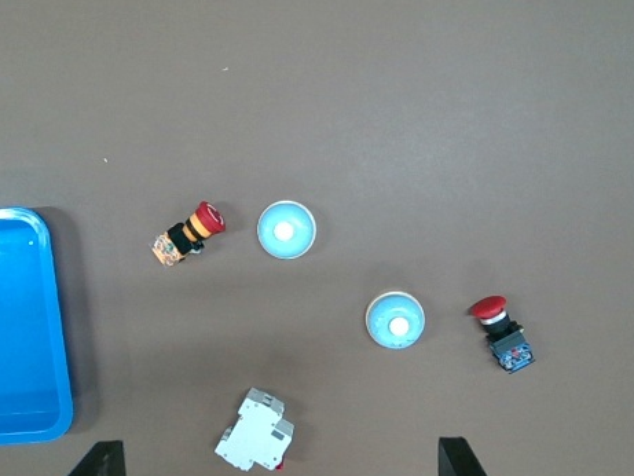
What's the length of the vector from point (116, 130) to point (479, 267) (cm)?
42.7 centimeters.

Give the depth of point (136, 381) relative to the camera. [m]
0.606 meters.

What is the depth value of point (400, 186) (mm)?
580 millimeters.

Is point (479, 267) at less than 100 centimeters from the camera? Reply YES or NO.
YES.

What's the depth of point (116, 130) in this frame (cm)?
58.9 centimeters.

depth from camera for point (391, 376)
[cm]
59.4 centimeters.

